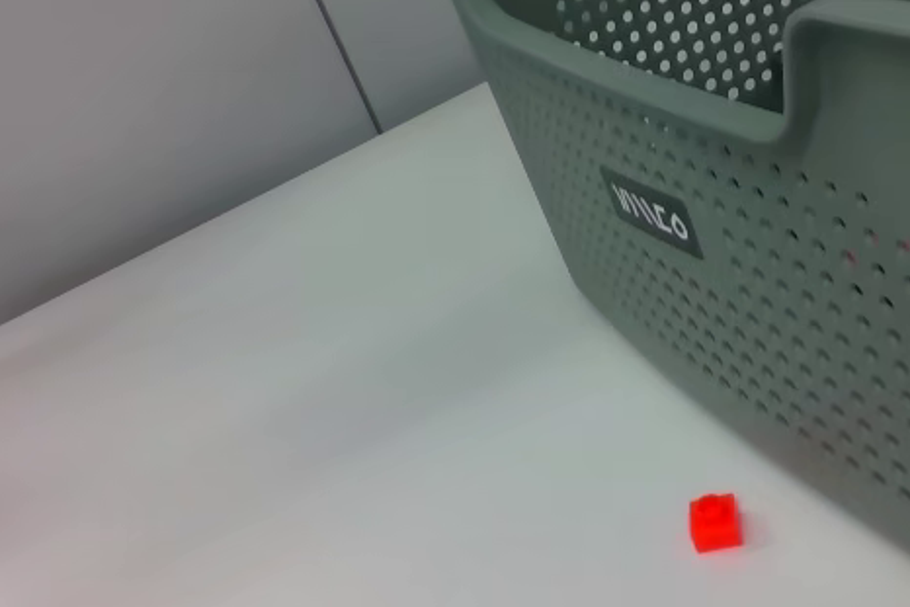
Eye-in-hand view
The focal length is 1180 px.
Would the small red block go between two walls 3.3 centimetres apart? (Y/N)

Y.

